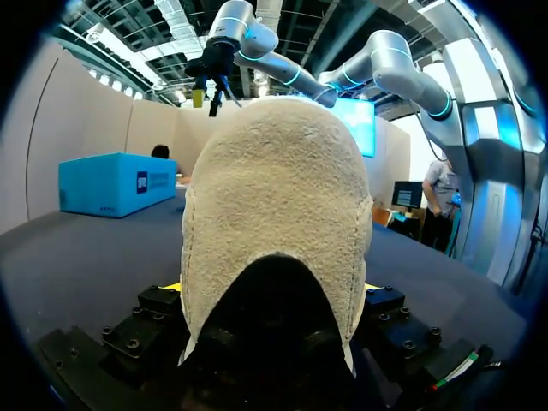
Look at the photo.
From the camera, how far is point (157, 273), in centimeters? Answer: I'd say 14.8 cm.
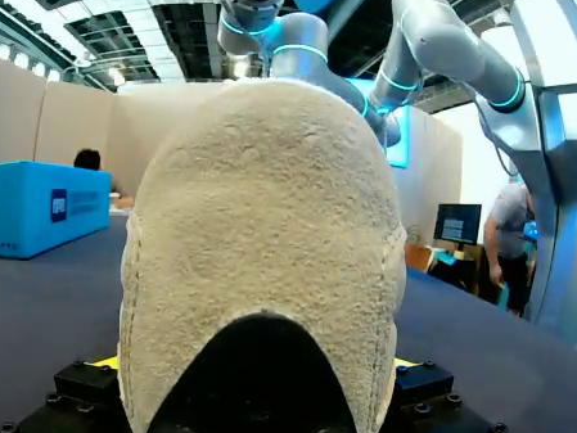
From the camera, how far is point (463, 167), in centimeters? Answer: I'd say 272.9 cm.
